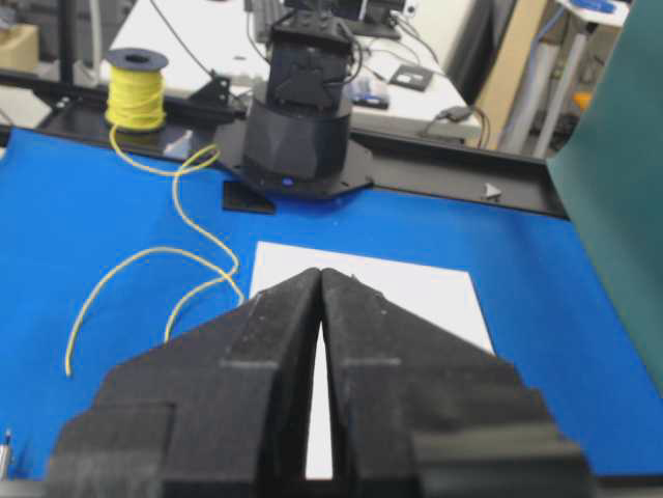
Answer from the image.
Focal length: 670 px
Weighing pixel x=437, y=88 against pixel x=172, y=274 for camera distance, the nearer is pixel x=172, y=274.
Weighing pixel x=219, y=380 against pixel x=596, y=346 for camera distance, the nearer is pixel x=219, y=380.
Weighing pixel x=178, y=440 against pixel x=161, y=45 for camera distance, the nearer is pixel x=178, y=440.
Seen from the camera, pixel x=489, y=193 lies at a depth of 0.85 m.
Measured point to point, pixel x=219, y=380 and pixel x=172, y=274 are 0.54 m apart.
